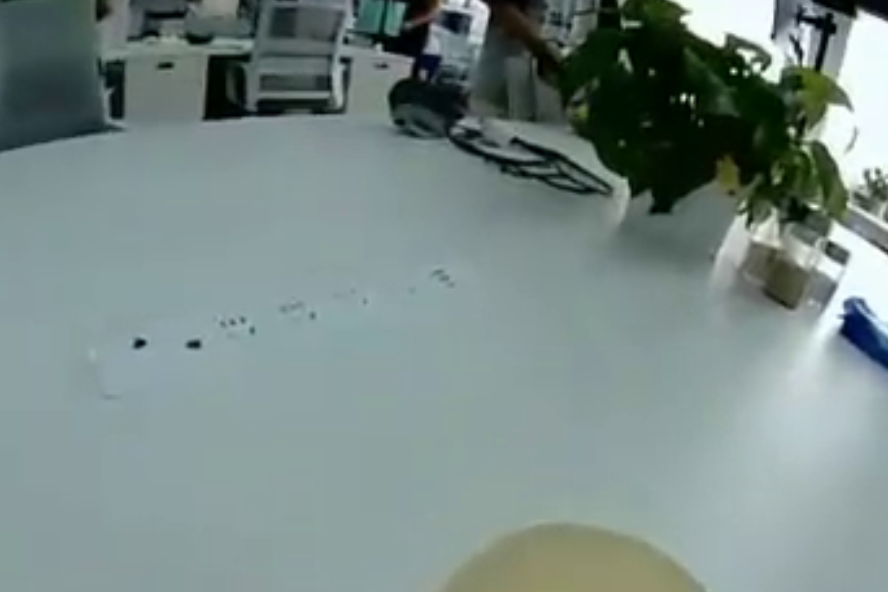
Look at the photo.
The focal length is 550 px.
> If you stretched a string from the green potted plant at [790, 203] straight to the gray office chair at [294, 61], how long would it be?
2537mm or so.
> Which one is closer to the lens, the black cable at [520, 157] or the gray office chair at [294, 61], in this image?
The black cable is closest.
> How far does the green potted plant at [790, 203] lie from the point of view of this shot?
I'd estimate 515mm.
